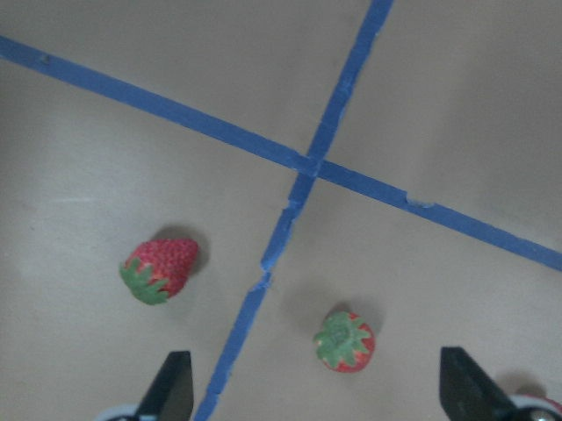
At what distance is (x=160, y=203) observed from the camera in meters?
0.212

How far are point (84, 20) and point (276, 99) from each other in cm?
9.5

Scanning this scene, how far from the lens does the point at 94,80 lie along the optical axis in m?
0.194

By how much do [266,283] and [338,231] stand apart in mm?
49

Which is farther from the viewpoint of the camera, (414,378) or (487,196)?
(414,378)

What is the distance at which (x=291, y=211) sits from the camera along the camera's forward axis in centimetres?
21.7

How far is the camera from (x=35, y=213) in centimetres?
20.9

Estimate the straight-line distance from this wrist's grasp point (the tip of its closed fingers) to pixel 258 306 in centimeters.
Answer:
7.5

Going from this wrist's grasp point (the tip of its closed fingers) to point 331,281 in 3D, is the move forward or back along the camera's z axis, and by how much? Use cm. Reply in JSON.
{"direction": "forward", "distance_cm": 6.8}

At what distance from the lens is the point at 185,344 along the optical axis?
234mm

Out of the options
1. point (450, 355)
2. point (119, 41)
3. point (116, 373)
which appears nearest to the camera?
point (450, 355)

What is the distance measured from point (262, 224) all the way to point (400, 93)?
97 mm

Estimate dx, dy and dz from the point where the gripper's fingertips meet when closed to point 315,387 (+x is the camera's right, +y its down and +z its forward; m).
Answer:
(0.008, 0.049, 0.087)

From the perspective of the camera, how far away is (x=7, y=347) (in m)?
0.229

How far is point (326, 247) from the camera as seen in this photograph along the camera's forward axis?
0.223 metres

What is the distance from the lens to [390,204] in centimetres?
21.8

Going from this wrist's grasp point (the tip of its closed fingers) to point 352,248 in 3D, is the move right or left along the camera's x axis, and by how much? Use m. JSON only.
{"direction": "right", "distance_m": 0.026}

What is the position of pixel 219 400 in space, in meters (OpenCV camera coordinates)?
(-0.038, 0.114, 0.245)

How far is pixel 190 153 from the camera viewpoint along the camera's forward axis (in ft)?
0.675

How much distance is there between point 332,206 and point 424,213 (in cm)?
5.1

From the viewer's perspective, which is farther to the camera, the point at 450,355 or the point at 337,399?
the point at 337,399

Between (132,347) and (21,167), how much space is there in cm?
11.3

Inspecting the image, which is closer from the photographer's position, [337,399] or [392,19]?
[392,19]

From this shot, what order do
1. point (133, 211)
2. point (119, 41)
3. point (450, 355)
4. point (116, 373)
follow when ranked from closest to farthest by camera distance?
point (450, 355) < point (119, 41) < point (133, 211) < point (116, 373)

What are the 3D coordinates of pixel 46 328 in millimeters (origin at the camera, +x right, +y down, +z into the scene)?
(-131, 65, 227)

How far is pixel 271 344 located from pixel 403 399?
0.301 ft

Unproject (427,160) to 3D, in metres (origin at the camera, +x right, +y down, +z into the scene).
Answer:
(0.076, -0.027, 0.213)
